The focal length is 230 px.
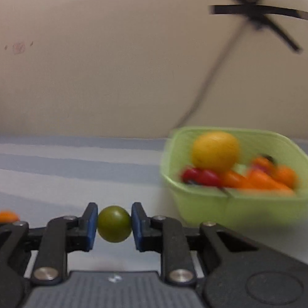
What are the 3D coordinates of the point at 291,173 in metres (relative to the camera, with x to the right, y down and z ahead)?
(0.163, 0.022, 0.234)

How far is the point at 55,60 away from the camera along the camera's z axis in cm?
43.9

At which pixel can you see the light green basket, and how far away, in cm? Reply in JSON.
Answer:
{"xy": [235, 215], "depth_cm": 19.7}

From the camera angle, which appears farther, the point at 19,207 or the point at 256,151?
the point at 256,151

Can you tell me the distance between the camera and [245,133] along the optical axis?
0.330 m

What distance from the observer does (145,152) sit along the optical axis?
403 millimetres

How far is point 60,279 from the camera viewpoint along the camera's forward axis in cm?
5.2

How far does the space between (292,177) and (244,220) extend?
0.293ft

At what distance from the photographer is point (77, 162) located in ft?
1.202

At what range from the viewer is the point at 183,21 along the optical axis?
387 mm

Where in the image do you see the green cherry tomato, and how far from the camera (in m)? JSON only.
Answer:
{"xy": [114, 223], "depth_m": 0.128}

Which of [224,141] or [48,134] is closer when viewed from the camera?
[224,141]

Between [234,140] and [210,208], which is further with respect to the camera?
[234,140]

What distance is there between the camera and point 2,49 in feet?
1.410

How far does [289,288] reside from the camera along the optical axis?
49 millimetres

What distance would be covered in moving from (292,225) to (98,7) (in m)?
0.485

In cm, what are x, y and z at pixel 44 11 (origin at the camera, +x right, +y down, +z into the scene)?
(-22.7, -32.0, 39.0)

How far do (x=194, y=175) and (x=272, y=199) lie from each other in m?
0.106

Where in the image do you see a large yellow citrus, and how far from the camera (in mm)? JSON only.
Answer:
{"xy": [215, 151], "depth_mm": 269}

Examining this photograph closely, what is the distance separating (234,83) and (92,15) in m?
0.319
